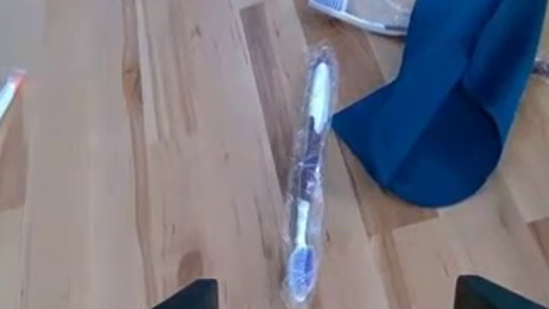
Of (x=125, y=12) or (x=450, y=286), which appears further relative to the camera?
(x=125, y=12)

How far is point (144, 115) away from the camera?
421 mm

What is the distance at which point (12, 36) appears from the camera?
515 mm

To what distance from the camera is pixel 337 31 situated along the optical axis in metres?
0.42

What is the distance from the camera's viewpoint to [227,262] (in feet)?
1.09

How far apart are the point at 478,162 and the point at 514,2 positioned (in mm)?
105

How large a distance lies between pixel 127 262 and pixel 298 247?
11.3 centimetres

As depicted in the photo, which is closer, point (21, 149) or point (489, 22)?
point (489, 22)

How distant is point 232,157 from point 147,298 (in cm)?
10.9

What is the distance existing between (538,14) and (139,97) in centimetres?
28.8

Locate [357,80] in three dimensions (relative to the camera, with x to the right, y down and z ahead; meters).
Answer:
(0.059, -0.052, 0.392)

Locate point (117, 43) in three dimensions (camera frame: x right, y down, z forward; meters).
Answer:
(-0.132, -0.093, 0.476)

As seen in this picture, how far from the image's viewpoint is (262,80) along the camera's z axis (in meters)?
0.41

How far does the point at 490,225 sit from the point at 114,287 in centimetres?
23.2

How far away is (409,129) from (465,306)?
245mm

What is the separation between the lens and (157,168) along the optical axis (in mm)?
389

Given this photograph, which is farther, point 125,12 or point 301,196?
point 125,12

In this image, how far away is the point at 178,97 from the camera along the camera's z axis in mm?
423

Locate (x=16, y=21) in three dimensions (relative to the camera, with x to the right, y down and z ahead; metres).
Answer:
(-0.240, -0.123, 0.528)

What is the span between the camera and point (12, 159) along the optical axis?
426mm

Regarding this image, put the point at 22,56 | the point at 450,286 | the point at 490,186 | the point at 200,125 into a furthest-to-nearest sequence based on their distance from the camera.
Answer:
the point at 22,56 > the point at 200,125 > the point at 490,186 > the point at 450,286

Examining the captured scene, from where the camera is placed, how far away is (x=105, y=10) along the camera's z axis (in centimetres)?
50.5

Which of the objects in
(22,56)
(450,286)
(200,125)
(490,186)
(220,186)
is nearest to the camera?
(450,286)
